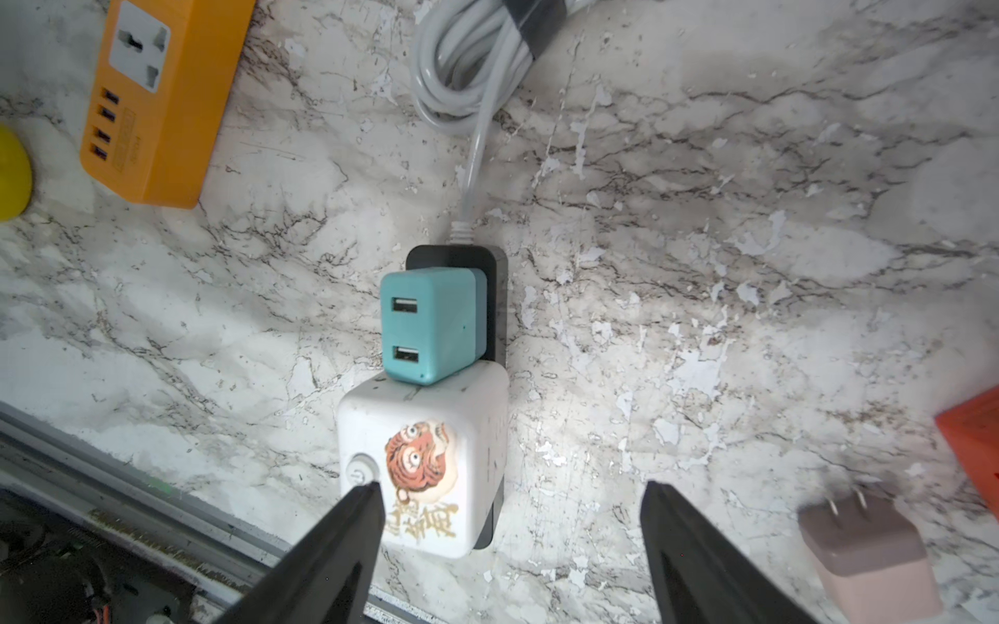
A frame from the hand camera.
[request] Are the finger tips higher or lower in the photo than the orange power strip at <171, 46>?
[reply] In the photo, the finger tips appear lower than the orange power strip at <171, 46>.
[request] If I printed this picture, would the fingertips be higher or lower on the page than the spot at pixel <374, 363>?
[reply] In the picture, the fingertips appear lower than the spot at pixel <374, 363>.
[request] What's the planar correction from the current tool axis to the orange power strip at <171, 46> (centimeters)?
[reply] You'd move 17.9 cm left and 12.2 cm up.
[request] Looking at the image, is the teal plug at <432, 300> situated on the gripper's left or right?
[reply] Left.
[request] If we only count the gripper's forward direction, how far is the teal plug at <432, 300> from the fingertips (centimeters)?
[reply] Roughly 5.9 cm ahead of the tips.
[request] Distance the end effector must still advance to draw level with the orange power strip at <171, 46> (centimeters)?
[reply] About 16.2 cm along the axis.
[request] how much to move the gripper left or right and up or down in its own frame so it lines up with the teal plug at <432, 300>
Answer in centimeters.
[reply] Shift 2.8 cm left and 3.1 cm up.
